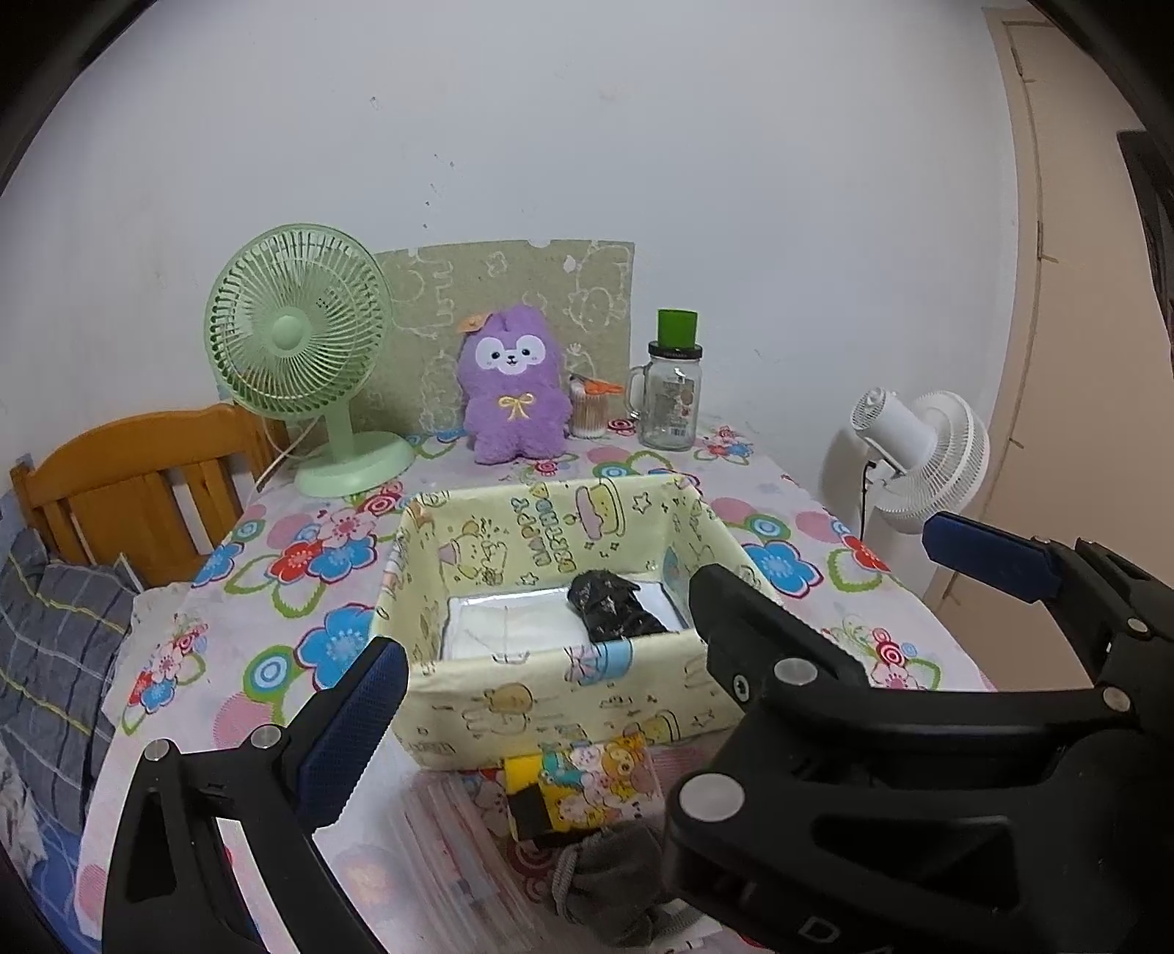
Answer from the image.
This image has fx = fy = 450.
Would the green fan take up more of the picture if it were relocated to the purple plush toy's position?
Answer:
no
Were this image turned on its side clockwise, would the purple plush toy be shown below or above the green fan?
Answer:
below
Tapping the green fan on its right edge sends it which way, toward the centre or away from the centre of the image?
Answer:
away from the centre
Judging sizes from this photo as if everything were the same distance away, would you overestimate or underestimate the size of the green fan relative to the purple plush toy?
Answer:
overestimate
